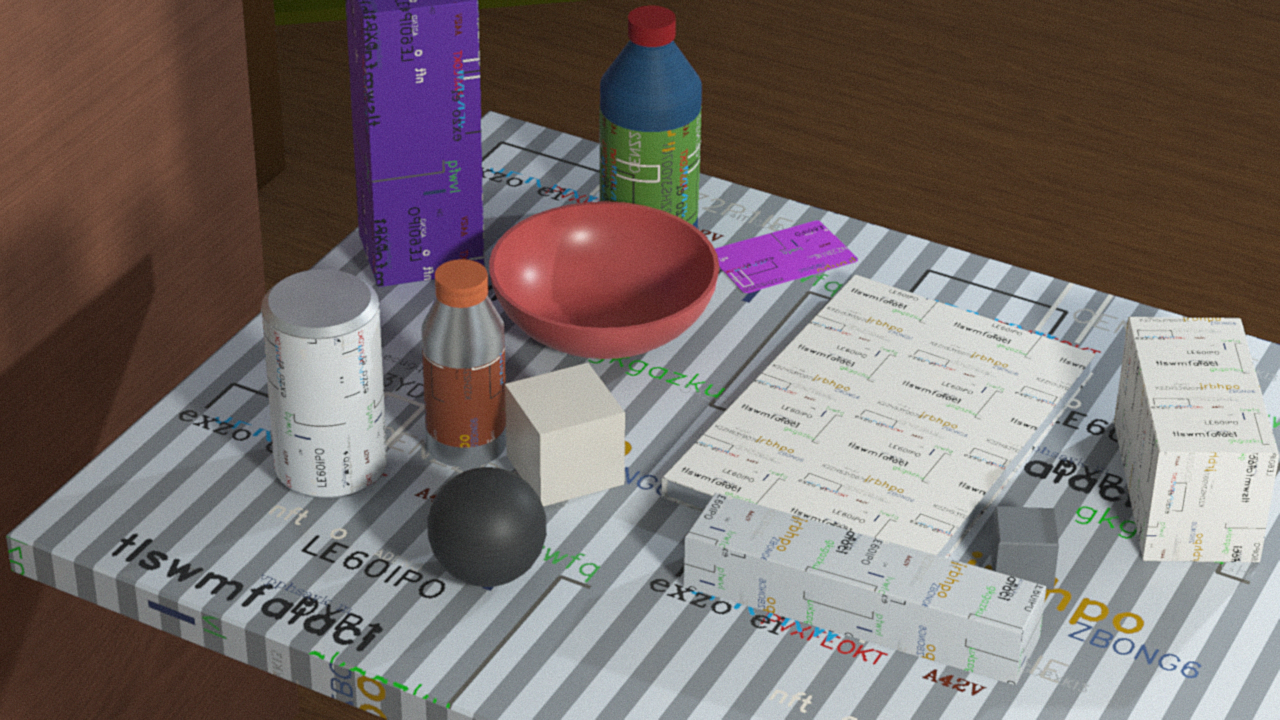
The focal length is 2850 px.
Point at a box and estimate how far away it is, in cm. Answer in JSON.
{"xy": [1194, 440], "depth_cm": 158.6}
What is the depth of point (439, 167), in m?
1.796
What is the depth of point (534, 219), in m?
1.820
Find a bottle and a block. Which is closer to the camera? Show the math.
Bottle: at (651, 120), depth ≈ 180.7 cm
Block: at (1025, 544), depth ≈ 158.3 cm
Comparison: 158.3 < 180.7
Closer to the camera: block
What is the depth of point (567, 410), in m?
1.645
